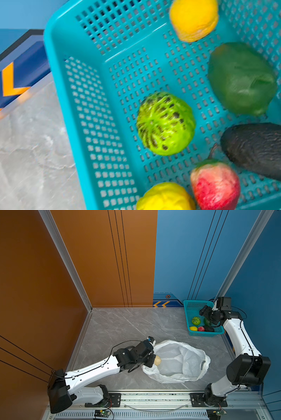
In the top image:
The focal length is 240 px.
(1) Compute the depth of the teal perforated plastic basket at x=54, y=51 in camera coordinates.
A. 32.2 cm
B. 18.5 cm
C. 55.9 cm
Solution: A
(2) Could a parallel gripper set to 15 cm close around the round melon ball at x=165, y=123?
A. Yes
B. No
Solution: A
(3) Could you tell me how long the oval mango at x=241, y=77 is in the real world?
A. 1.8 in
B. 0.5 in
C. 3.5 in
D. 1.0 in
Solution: C
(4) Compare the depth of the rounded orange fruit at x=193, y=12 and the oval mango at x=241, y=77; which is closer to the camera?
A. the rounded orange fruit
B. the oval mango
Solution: B
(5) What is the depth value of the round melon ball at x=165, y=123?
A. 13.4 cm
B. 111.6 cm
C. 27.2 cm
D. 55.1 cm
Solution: C
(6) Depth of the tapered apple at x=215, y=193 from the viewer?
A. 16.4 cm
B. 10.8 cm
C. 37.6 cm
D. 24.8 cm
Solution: D
